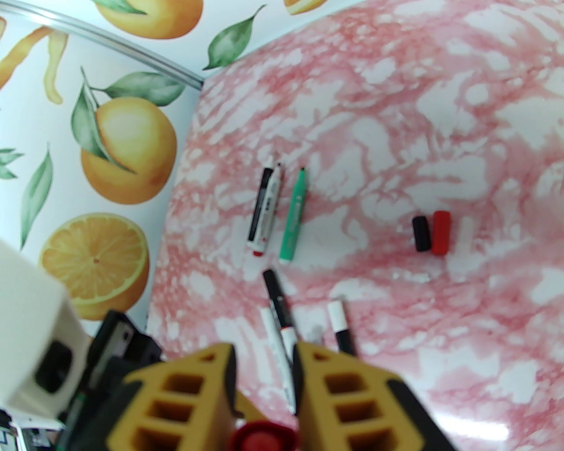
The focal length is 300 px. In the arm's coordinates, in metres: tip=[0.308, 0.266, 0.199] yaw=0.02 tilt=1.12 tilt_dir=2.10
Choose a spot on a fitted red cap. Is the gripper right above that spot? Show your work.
Fitted red cap: at (262, 438)
Spot straight below the gripper: (271, 358)
Offset right in the picture ≈ 0.019 m, after correcting for the viewing angle (in raw pixels, the point is left of the landing spot)
Offset up in the picture ≈ -0.020 m
Picture right, in the arm's axes = (cos(yaw), sin(yaw)) = (cos(0.02), sin(0.02)) = (1.000, 0.020)
Picture up, in the arm's axes = (-sin(yaw), cos(yaw)) = (-0.020, 1.000)
Move = offset right × picture right + offset up × picture up = 0.019 × (1.000, 0.020) + (-0.020) × (-0.020, 1.000) = (0.019, -0.020) m
Target = tip + move = (0.308, 0.266) + (0.019, -0.020) = (0.327, 0.246) m
Distance to move = √(0.019² + (-0.020)²) = 0.028 m
Lined up (within 0.02 m)? 0.028 ≥ 0.02, so no
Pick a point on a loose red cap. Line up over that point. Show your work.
Loose red cap: at (441, 232)
Spot straight below the gripper: (271, 358)
Offset right in the picture ≈ 0.031 m
Offset up in the picture ≈ 0.081 m
Picture right, in the arm's axes = (cos(yaw), sin(yaw)) = (cos(0.02), sin(0.02)) = (1.000, 0.020)
Picture up, in the arm's axes = (-sin(yaw), cos(yaw)) = (-0.020, 1.000)
Move = offset right × picture right + offset up × picture up = 0.031 × (1.000, 0.020) + 0.081 × (-0.020, 1.000) = (0.029, 0.082) m
Target = tip + move = (0.308, 0.266) + (0.029, 0.082) = (0.337, 0.348) m
Distance to move = √(0.029² + 0.082²) = 0.087 m
Lined up already (within 0.02 m)? 0.087 ≥ 0.02, so no
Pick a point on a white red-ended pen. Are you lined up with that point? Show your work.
White red-ended pen: at (270, 212)
Spot straight below the gripper: (271, 358)
Offset right in the picture ≈ -0.176 m
Offset up in the picture ≈ 0.169 m
Picture right, in the arm's axes = (cos(yaw), sin(yaw)) = (cos(0.02), sin(0.02)) = (1.000, 0.020)
Picture up, in the arm's axes = (-sin(yaw), cos(yaw)) = (-0.020, 1.000)
Move = offset right × picture right + offset up × picture up = -0.176 × (1.000, 0.020) + 0.169 × (-0.020, 1.000) = (-0.179, 0.165) m
Target = tip + move = (0.308, 0.266) + (-0.179, 0.165) = (0.129, 0.431) m
Distance to move = √((-0.179)² + 0.165²) = 0.243 m
Lined up (within 0.02 m)? 0.243 ≥ 0.02, so no
